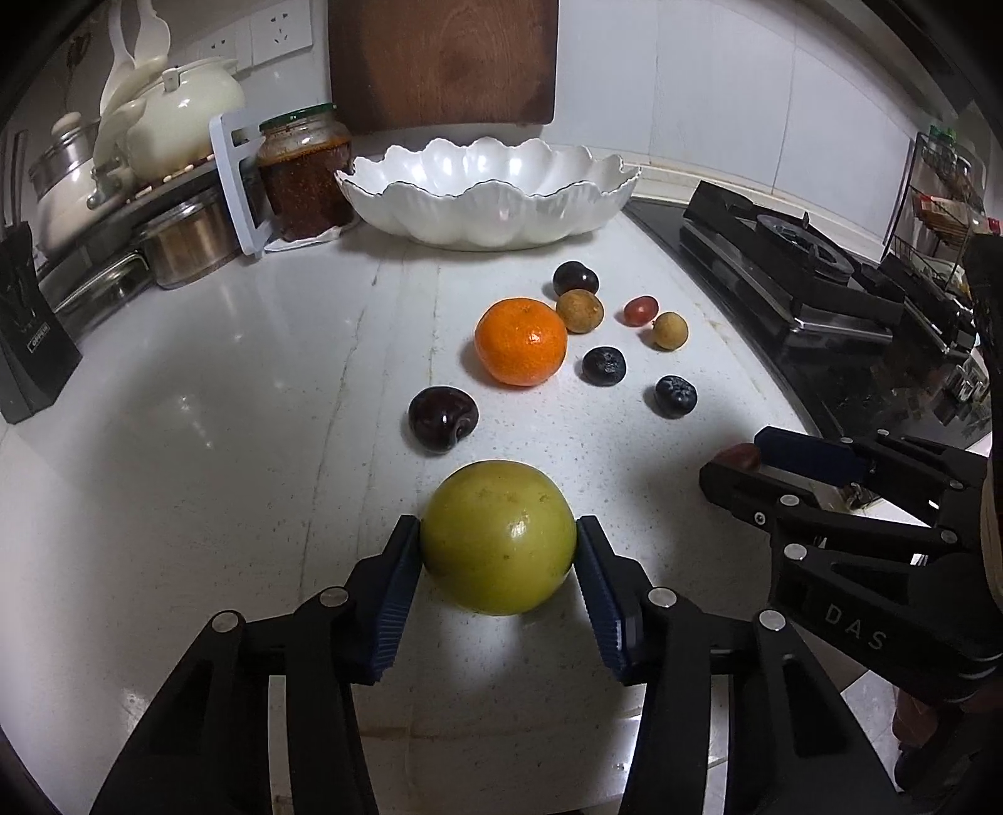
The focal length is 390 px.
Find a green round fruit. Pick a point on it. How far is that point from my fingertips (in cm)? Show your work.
Where the fingertips would meet: pixel (496, 526), depth ≈ 13.1 cm
Green round fruit: pixel (496, 525), depth ≈ 9.5 cm
Forward = object depth − fingertip depth = 9.5 − 13.1 = -3.6 cm
Right of the fingertips ≈ 0.0 cm
Down from the fingertips ≈ -1.0 cm
Total distance = √(forward² + right² + down²) = √((-3.6)² + 0.0² + (-1.0)²) = 3.7 cm
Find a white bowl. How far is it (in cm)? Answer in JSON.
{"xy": [486, 194], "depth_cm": 21.4}
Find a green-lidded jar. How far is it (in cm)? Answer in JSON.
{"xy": [308, 145], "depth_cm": 26.1}
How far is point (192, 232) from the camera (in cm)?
27.4
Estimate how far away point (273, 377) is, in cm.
20.0
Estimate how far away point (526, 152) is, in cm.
39.1
